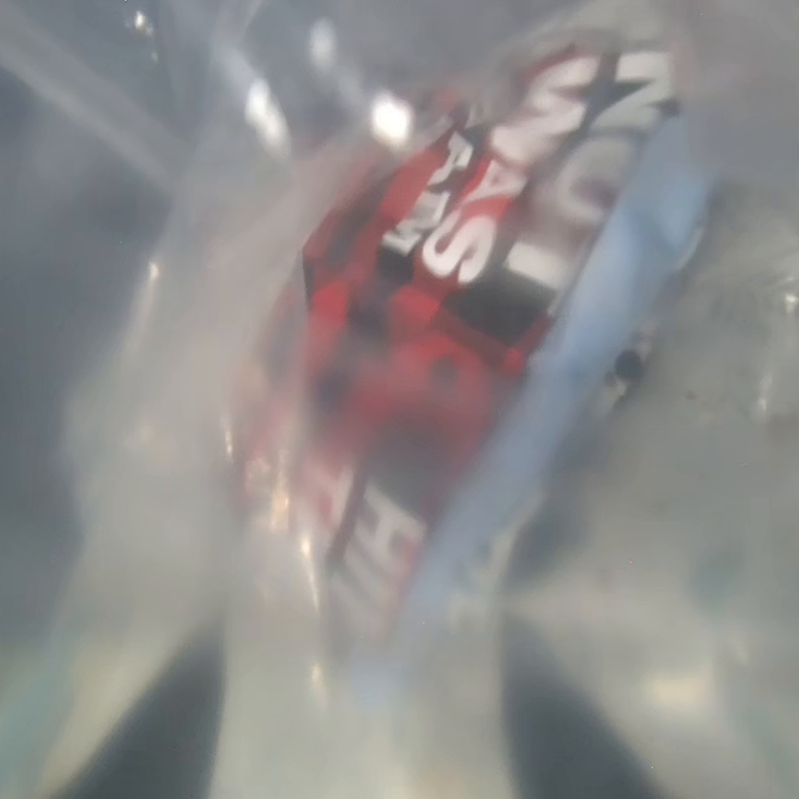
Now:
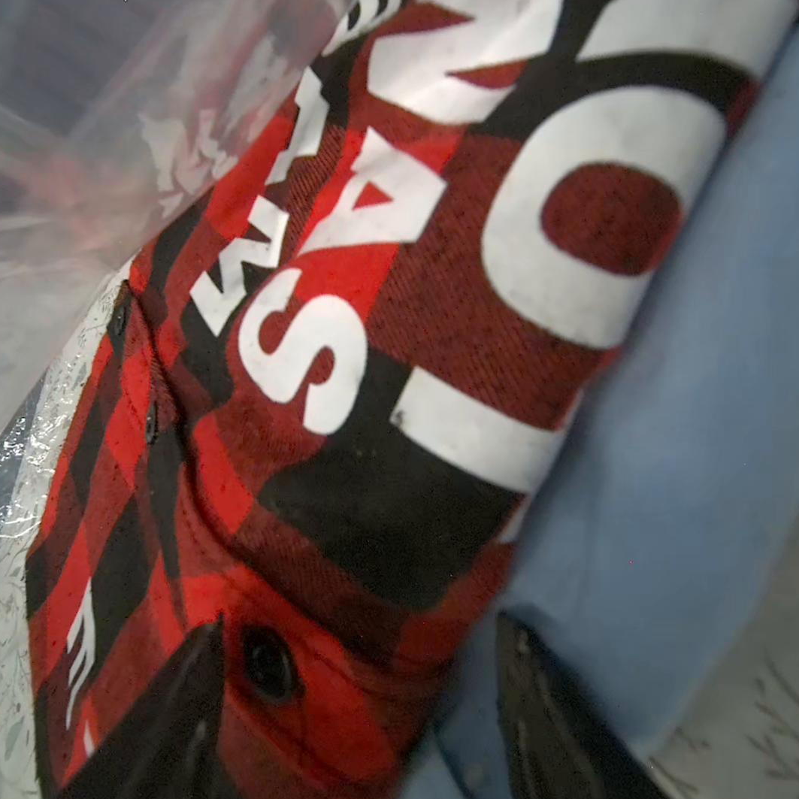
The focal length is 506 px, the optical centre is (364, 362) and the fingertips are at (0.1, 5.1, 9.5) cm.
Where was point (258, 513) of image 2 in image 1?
[439, 314]
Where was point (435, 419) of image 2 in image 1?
[525, 261]
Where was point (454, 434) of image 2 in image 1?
[533, 266]
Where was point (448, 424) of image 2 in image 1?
[531, 262]
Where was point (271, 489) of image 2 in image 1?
[444, 303]
